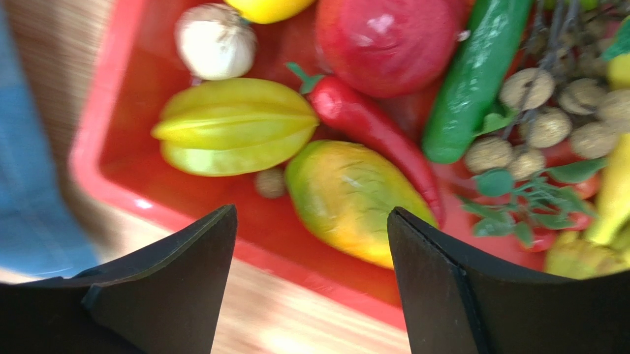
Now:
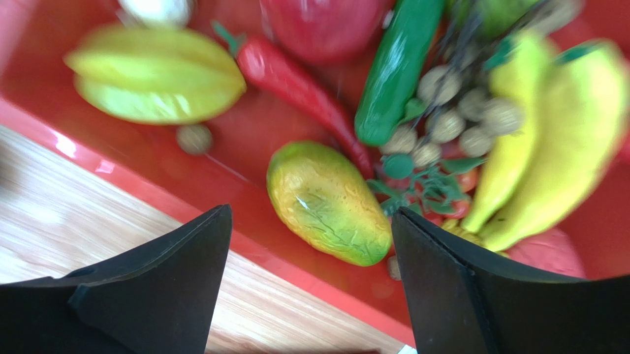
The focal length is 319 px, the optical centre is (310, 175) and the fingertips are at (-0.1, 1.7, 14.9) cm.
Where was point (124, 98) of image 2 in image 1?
[204, 157]
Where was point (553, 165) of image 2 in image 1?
out of view
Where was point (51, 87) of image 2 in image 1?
[141, 159]
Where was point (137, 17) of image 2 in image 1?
[205, 79]
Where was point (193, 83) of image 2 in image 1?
[267, 130]
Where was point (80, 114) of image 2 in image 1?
[166, 179]
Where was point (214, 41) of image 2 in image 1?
[283, 86]
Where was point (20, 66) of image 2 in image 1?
[115, 146]
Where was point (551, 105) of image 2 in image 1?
out of view
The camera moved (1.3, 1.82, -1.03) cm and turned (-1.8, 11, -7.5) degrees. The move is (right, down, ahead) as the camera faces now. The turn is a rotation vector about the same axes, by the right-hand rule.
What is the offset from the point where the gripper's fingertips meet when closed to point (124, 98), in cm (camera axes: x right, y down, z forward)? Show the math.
In image 1: (204, 157)
Lens distortion: small
Corrected for the turn = (204, 157) rotated by (1.8, -11, 7.5) degrees = (135, 126)
Disparity in y = 126 - 98 = 28 px
Pixels from centre = 126 - 175 = -49 px
Depth = (focal length * move down - pixels from centre * move ahead) / disparity = (319 * 1.82 - (-49) * (-1.03)) / 28 = (580.58 - 50.47) / 28 = 530.11 / 28 = 18.9 cm
Right of the camera ~ -11.2 cm
Down from the camera ~ -4.6 cm
From the fingertips = (right, down, depth) - fingertips = (-11.2, -4.6, 18.9) - (-0.1, 1.7, 14.9) = (-11.1, -6.3, 4.0) cm
Would closing now pinch that exact spot? no
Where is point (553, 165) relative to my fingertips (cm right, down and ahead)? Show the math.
In image 1: out of view, so can't triangulate
Depth ~ 21.1 cm
Right of the camera ~ 16.3 cm
Down from the camera ~ -0.7 cm
From the fingertips = (right, down, depth) - fingertips = (16.3, -0.7, 21.1) - (-0.1, 1.7, 14.9) = (16.4, -2.4, 6.2) cm
Would closing now pinch that exact spot? no
